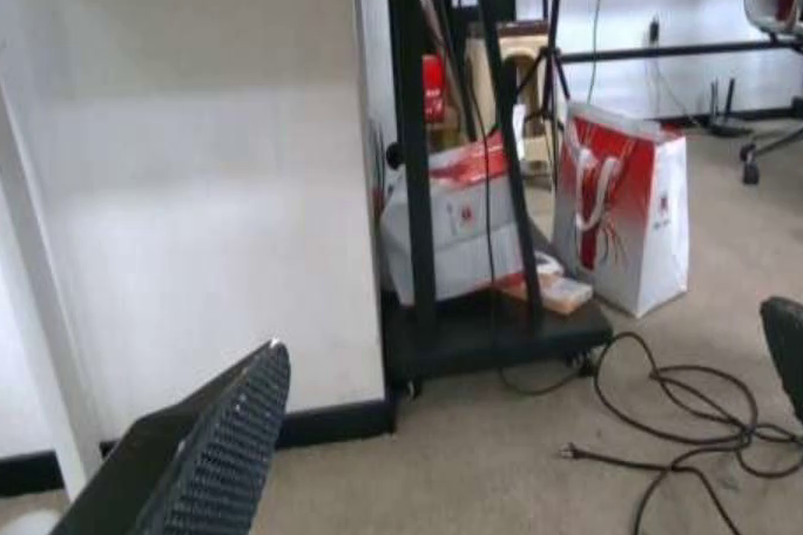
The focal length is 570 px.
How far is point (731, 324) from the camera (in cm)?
121.4
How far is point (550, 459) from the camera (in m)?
0.87
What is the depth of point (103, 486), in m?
0.08
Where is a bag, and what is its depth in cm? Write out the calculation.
Pixel: (621, 228)
Endpoints: (555, 210), (687, 210)
Apparent size = 687 - 555 = 132 px
Actual size ≈ 30.2 cm
Distance from the camera = focal length * actual size / apparent size = 570 * 30.2 / 132 = 130.4 cm
